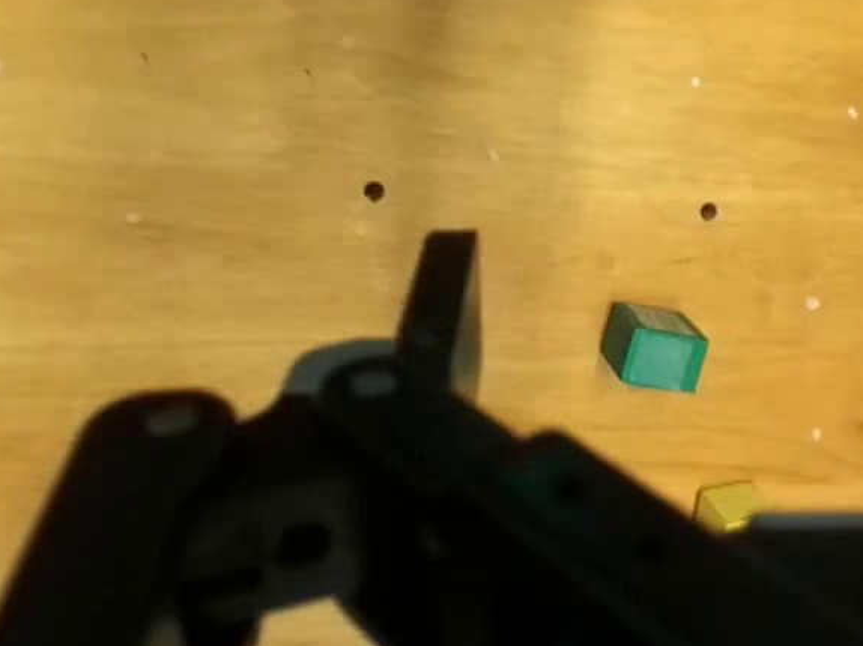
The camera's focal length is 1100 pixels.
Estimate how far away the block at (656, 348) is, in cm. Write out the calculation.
True size ≈ 5.0 cm
Endpoints: (601, 340), (704, 355)
Size in pixels = √((704 − 601)² + (355 − 340)²) = 104 px
Distance = focal length × true size / size in pixels = 1100 × 5.0 / 104 = 52.9 cm
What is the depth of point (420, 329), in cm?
12.8
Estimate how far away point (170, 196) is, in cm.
48.5
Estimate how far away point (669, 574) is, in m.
0.08
